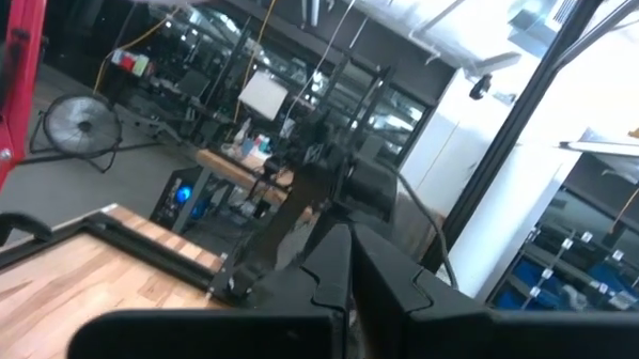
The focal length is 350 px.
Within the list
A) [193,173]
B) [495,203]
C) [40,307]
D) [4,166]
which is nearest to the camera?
[4,166]

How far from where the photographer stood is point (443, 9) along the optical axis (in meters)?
3.588

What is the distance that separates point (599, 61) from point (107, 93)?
4874mm

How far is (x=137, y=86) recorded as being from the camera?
3963 mm

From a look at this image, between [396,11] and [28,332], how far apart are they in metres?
4.387

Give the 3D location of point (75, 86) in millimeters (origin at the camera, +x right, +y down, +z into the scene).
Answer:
(-2751, -1055, 3904)

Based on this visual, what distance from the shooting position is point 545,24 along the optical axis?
242.7 cm

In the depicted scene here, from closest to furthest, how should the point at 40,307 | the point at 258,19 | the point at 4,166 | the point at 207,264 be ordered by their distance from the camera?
the point at 4,166 → the point at 40,307 → the point at 207,264 → the point at 258,19

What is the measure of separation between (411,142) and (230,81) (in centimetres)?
237.9

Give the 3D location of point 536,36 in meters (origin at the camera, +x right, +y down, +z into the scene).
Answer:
(1.663, -1.091, 2.591)

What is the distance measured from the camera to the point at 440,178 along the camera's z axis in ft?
14.372

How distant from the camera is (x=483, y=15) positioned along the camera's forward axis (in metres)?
3.389

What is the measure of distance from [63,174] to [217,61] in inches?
84.76

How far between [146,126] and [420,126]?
3426 millimetres

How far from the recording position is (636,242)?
3.903m

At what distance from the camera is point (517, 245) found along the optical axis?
12.528 feet

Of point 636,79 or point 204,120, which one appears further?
point 204,120

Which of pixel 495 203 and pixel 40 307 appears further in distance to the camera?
pixel 495 203

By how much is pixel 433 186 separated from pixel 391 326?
14.952ft

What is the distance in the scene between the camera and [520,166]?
376.9 cm

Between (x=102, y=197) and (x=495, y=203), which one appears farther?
(x=495, y=203)

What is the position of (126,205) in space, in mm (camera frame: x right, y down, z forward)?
(-1519, 206, 2740)

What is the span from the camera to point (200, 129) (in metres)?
4.369
